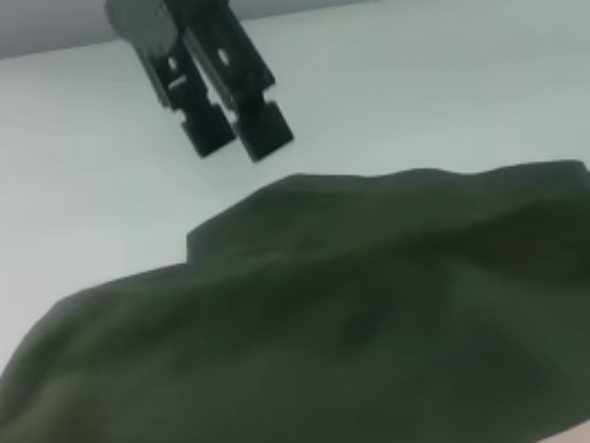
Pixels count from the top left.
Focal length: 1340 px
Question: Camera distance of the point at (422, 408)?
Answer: 45.1 cm

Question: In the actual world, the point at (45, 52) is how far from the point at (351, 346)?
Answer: 40.8 cm

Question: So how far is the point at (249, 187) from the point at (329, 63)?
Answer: 16.6 cm

